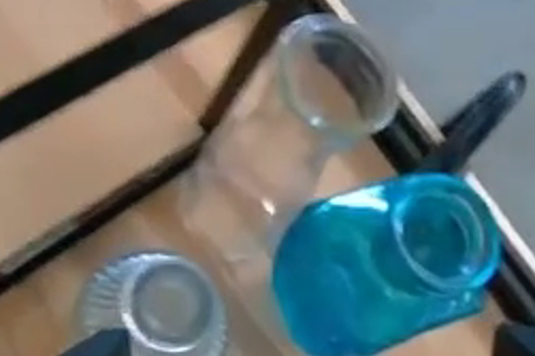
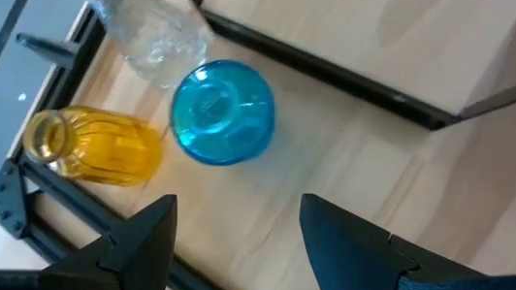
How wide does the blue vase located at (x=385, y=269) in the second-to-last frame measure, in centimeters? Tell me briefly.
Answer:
Roughly 6.3 cm.
